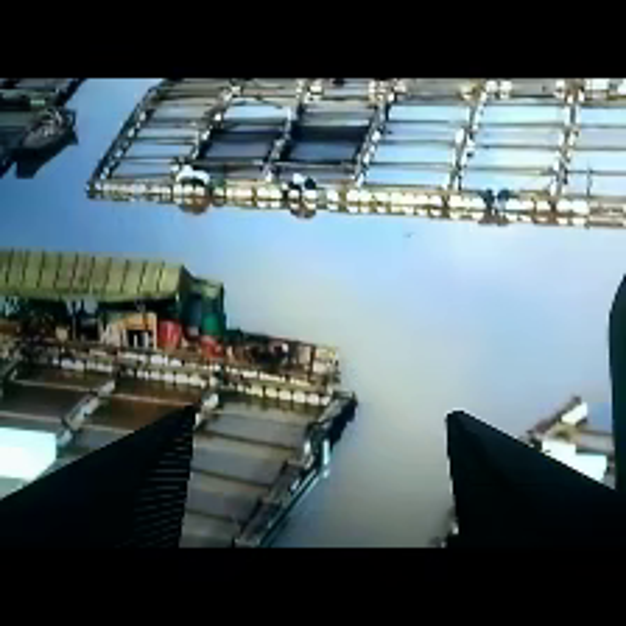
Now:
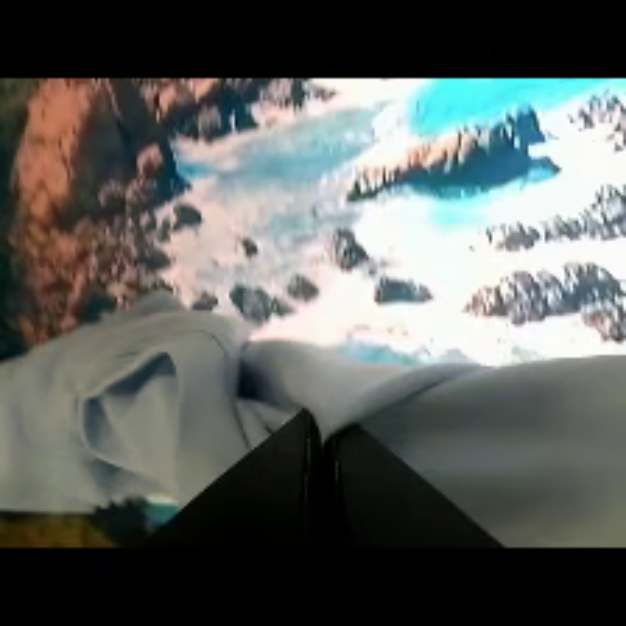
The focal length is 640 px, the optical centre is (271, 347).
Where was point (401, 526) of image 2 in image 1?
on the gripper
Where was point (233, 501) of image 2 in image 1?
on the gripper
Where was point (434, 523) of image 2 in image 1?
on the gripper
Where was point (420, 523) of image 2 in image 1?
on the gripper
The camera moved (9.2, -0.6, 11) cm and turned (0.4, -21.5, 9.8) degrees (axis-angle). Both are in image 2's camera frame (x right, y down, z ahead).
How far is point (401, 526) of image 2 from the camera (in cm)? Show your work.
Same point in image 1: it moves with the camera, so can't triangulate
Estimated depth: about 10.9 cm
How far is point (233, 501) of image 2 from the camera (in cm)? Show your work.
Same point in image 1: it moves with the camera, so can't triangulate
Estimated depth: about 11.6 cm
